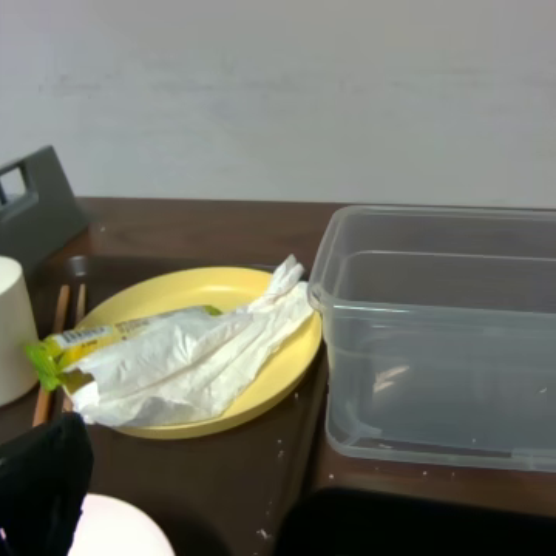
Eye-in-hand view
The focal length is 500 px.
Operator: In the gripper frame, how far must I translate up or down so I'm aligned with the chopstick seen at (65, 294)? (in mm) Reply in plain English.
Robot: In the end effector's frame, the vertical correction needed to align with the chopstick seen at (65, 294) is 128 millimeters down.
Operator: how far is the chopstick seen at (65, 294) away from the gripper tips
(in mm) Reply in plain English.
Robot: The distance separating the chopstick seen at (65, 294) from the fingertips is 422 millimeters.
